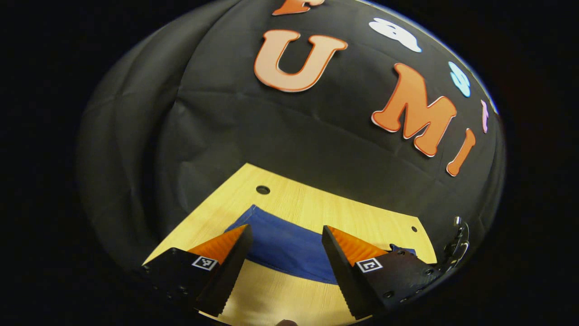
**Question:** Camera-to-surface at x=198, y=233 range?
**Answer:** About 11.0 in.

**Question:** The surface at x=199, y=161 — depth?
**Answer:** About 22.1 in.

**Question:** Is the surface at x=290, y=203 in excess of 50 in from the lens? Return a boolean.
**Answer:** False

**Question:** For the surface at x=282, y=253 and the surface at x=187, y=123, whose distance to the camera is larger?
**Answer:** The surface at x=187, y=123.

